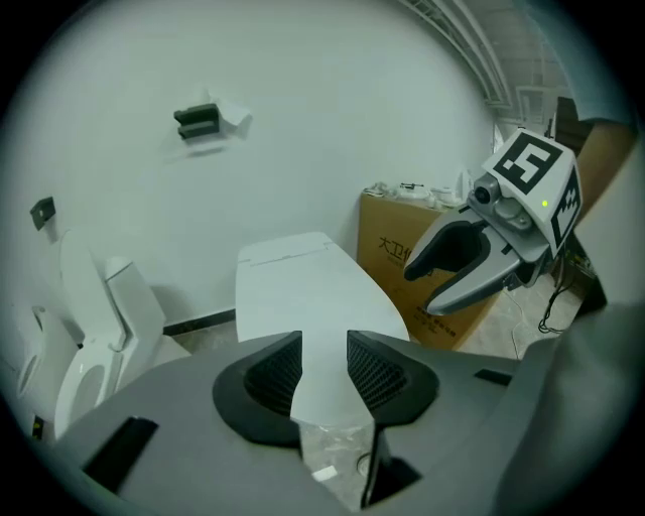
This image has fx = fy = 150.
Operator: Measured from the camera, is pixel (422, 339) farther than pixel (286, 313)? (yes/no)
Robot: yes
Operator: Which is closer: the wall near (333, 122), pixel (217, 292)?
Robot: the wall near (333, 122)
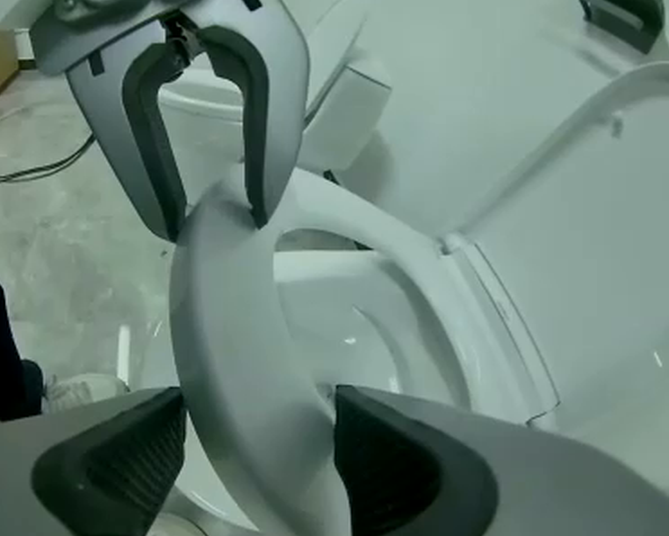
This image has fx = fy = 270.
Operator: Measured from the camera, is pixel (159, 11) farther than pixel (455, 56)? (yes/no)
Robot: no
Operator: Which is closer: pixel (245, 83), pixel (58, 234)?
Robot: pixel (245, 83)
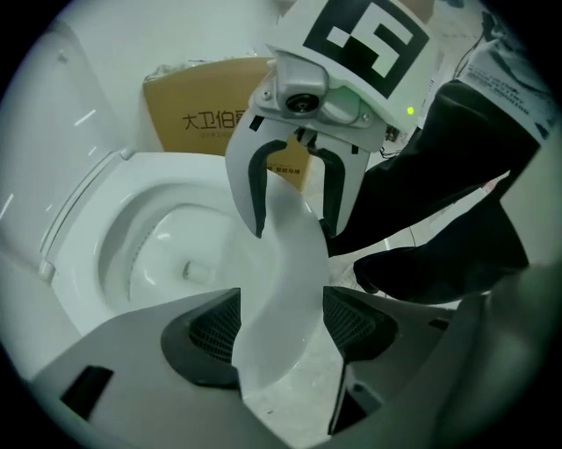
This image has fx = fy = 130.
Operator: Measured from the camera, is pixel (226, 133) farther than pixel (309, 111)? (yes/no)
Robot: yes
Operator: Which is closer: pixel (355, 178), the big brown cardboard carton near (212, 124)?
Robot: pixel (355, 178)
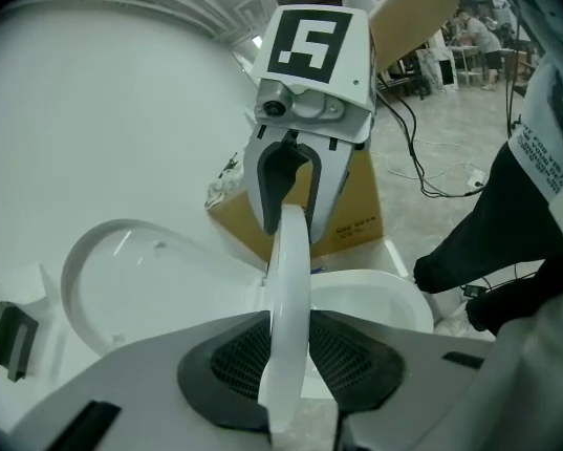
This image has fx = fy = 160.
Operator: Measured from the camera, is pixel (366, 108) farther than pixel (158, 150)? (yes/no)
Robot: no
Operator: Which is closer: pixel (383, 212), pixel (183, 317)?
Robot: pixel (183, 317)
